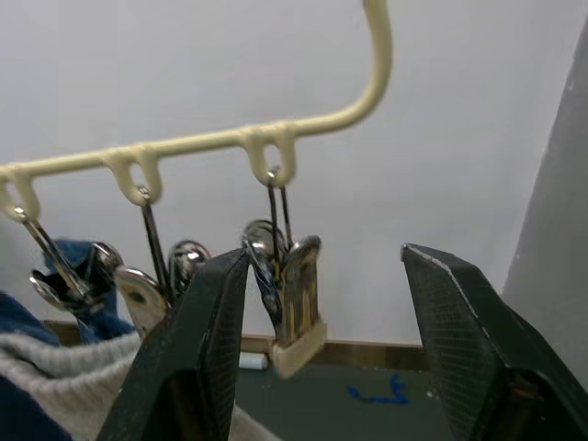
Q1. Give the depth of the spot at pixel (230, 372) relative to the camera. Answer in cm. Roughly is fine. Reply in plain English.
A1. Looks like 8 cm.

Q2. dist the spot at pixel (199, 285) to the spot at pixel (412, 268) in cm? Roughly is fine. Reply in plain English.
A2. Straight line: 6 cm.

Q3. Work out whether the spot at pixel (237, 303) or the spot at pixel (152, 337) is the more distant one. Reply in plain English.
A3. The spot at pixel (237, 303), I'd say.

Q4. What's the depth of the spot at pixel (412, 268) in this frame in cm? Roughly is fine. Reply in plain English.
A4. Close to 10 cm.

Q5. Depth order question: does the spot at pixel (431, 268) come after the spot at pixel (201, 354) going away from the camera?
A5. Yes.

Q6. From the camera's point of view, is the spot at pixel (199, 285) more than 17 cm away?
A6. No.

